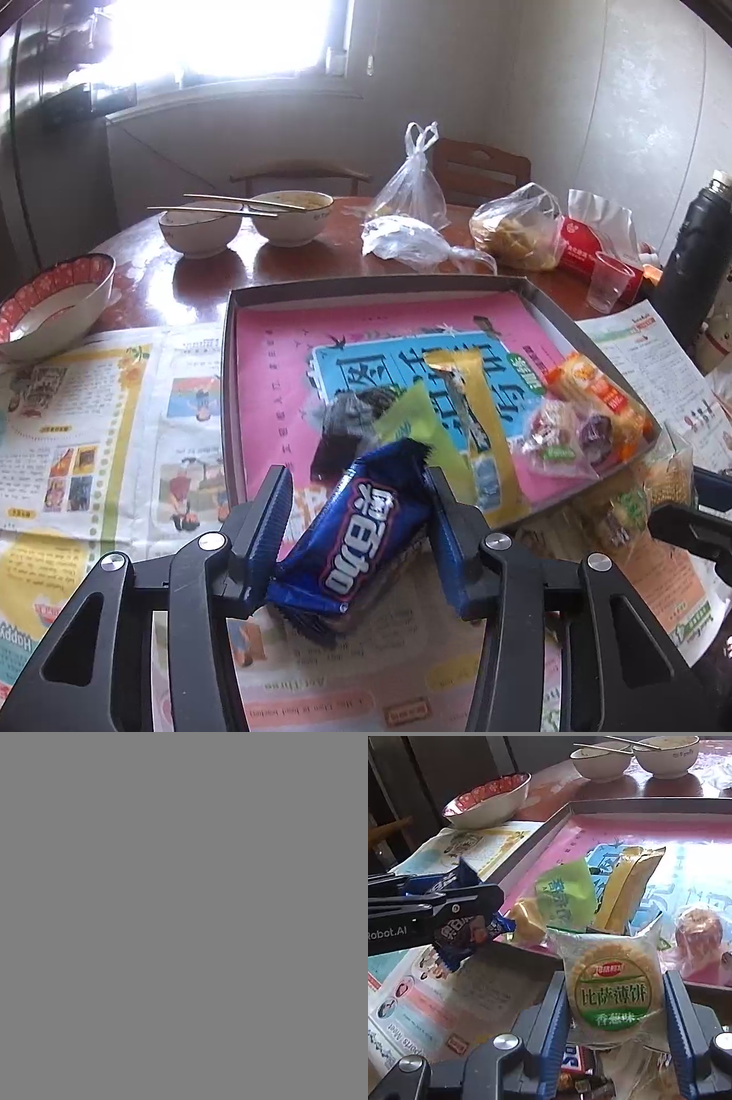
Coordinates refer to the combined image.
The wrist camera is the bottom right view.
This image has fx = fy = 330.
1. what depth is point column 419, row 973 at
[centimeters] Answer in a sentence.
The z-distance from the camera to point column 419, row 973 is 30.6 centimeters.
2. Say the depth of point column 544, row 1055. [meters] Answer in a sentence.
Point column 544, row 1055 is at a depth of 0.078 meters.
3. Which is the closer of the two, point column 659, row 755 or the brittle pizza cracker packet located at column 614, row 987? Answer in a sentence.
Between point column 659, row 755 and the brittle pizza cracker packet located at column 614, row 987, the one closer to the camera is the brittle pizza cracker packet located at column 614, row 987.
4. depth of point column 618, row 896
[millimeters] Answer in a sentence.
Point column 618, row 896 is at a depth of 218 millimeters.
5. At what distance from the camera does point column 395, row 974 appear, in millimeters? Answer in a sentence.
From the viewpoint of this photo, point column 395, row 974 is 320 millimeters away.
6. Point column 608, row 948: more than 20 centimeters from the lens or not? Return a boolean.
false
